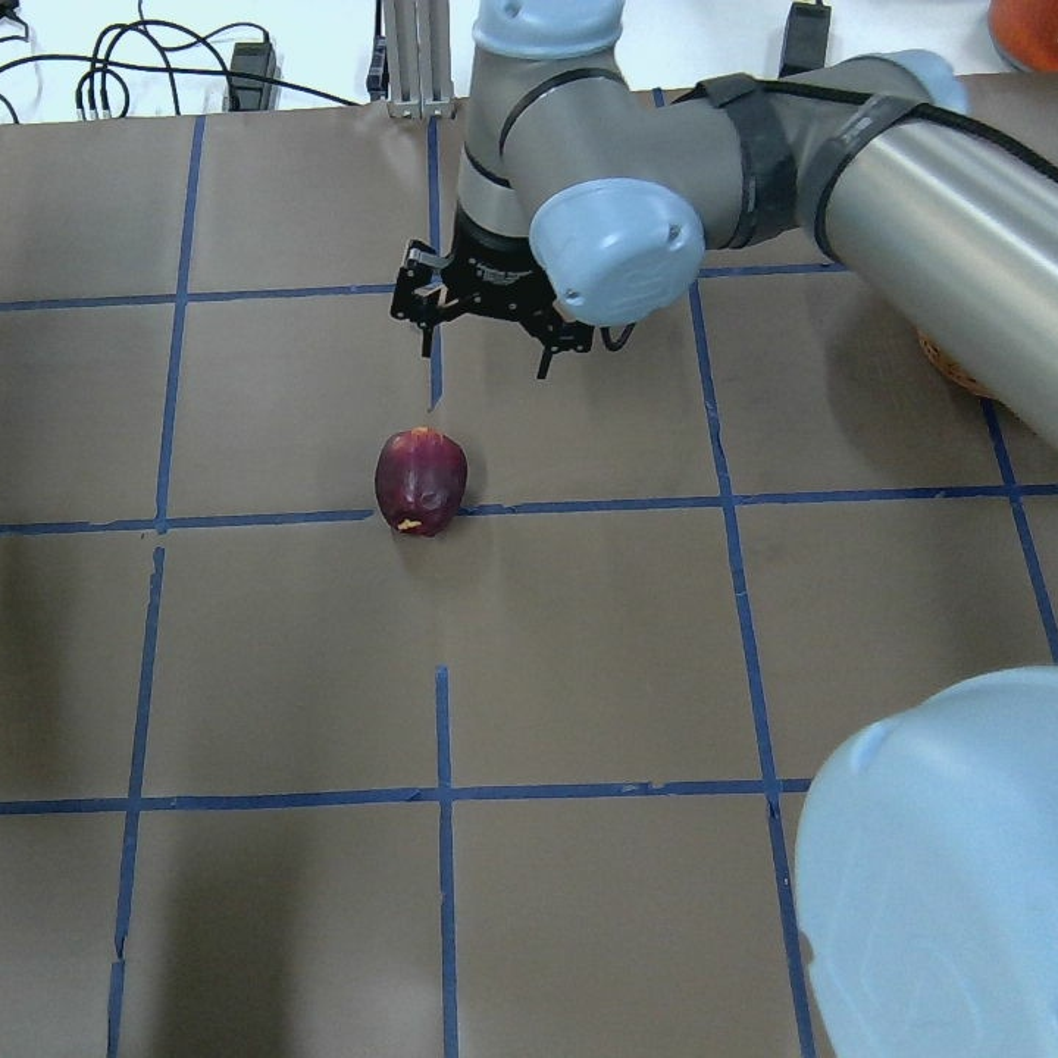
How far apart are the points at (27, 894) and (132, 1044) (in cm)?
13.8
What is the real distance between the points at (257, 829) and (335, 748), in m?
0.084
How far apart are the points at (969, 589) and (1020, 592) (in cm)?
4.2
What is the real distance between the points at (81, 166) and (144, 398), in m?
0.309
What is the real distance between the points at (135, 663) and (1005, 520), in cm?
73.1
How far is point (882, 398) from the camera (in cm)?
90.6
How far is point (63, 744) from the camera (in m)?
0.821
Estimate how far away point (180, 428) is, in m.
0.938
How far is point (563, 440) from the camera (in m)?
0.909
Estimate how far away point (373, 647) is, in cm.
83.6
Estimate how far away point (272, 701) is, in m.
0.826
